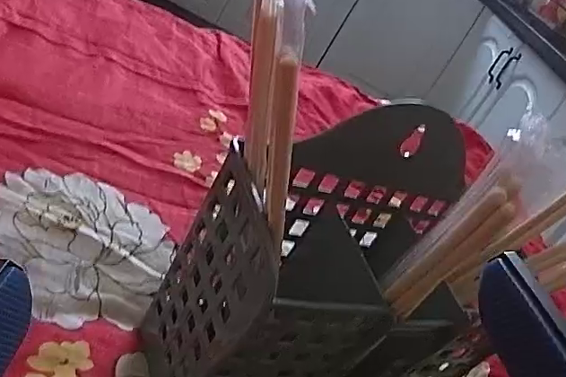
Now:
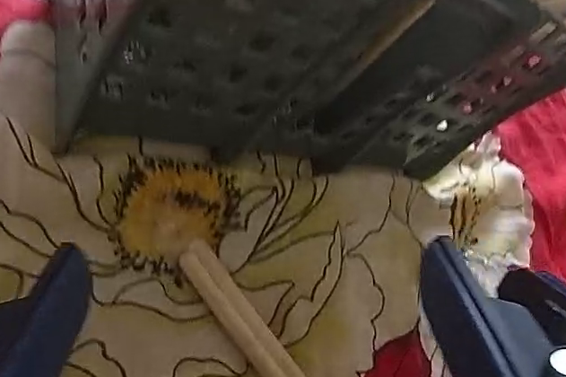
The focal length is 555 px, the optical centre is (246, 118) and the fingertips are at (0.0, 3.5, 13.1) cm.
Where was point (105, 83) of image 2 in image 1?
out of view
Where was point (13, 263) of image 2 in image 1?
out of view
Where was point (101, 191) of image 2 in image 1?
out of view
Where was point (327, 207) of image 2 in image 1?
out of view
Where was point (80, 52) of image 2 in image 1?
out of view
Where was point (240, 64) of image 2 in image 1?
out of view
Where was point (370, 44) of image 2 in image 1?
[354, 359]
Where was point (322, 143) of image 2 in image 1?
out of view
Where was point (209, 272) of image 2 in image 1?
out of view
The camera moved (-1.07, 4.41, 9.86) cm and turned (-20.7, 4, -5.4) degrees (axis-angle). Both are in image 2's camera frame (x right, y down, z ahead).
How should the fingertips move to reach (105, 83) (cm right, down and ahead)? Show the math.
In image 1: out of view, so can't triangulate
Depth ≈ 13.8 cm
Right of the camera = (x - centre x) × depth / focal length = (105 - 246) × 13.8 / 555 = -3.5 cm
Down from the camera = (y - centre y) × depth / focal length = (83 - 118) × 13.8 / 555 = -0.9 cm
From the fingertips = (right, down, depth) - fingertips = (-3.5, -0.9, 13.8) - (0.0, 3.5, 13.1) = (-3.5, -4.4, 0.7) cm
Between the fingers? no
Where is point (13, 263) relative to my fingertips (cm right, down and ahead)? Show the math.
In image 1: out of view, so can't triangulate
Depth ≈ 12.0 cm
Right of the camera ≈ -5.5 cm
Down from the camera ≈ 3.4 cm
From the fingertips = (right, down, depth) - fingertips = (-5.5, 3.4, 12.0) - (0.0, 3.5, 13.1) = (-5.5, -0.1, -1.1) cm
Between the fingers? no
